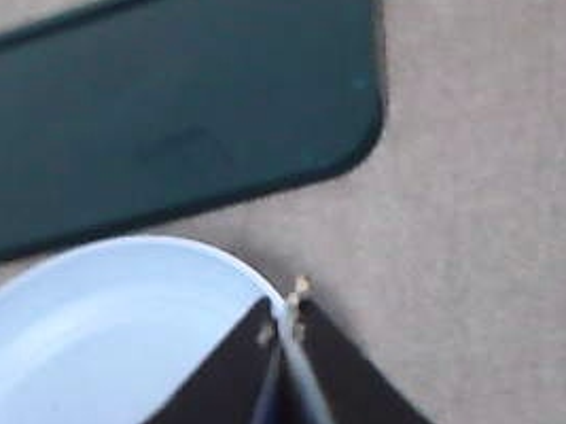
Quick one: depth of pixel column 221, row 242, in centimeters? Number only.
39.8
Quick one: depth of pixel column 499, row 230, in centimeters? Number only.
34.2
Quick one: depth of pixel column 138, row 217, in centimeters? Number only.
41.5
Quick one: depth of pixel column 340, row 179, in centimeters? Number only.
38.7
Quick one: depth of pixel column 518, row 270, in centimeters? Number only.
33.0
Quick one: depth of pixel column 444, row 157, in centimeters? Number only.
37.0
